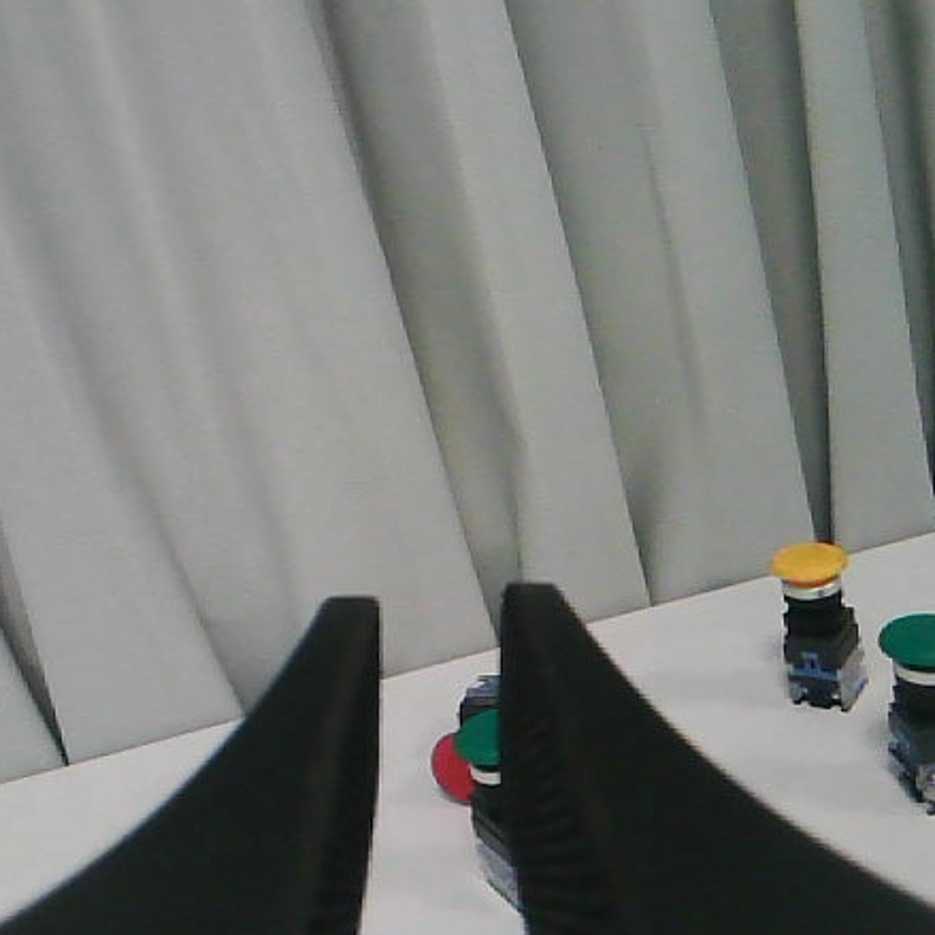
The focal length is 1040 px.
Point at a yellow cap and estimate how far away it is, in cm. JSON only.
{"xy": [804, 565], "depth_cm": 53.1}
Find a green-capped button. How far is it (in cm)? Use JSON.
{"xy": [919, 640], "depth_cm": 44.1}
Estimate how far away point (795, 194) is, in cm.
64.2
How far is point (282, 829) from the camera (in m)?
0.069
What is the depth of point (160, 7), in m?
0.561
